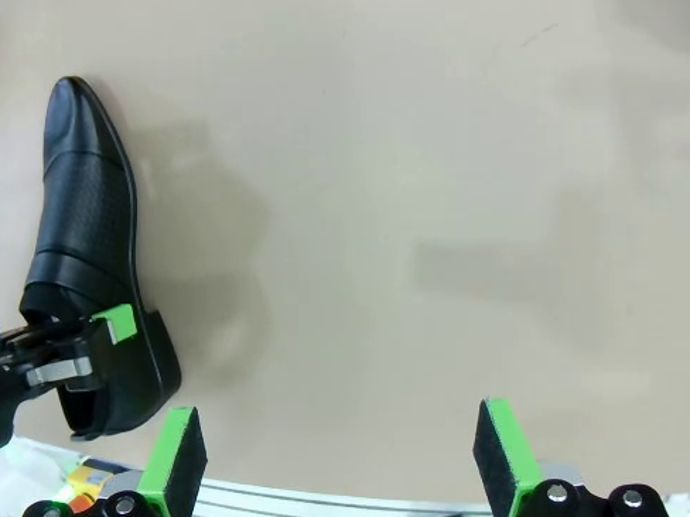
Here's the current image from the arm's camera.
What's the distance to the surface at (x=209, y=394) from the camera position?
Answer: It's about 15.5 in away.
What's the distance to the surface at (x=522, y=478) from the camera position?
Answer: It's about 3.7 in away.
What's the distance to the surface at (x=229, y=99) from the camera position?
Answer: It's about 13.1 in away.
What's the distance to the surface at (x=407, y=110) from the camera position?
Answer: It's about 11.8 in away.
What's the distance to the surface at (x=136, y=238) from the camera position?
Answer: It's about 15.0 in away.
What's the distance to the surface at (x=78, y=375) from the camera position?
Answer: It's about 9.9 in away.
